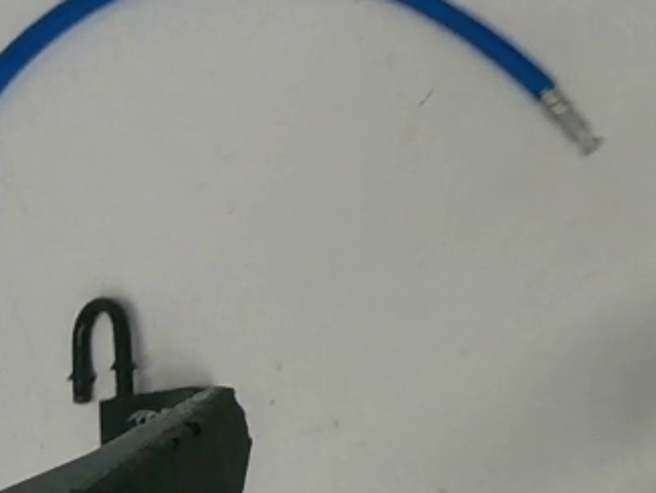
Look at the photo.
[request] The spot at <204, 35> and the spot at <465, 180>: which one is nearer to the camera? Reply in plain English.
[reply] The spot at <465, 180> is closer to the camera.
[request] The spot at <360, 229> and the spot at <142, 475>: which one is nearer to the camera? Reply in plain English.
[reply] The spot at <142, 475> is closer to the camera.
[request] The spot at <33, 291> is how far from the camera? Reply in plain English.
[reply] 0.499 m from the camera.
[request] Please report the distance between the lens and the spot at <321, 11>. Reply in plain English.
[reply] Estimated at 0.434 m.
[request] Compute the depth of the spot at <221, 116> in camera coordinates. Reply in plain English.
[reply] It's 0.455 m away.
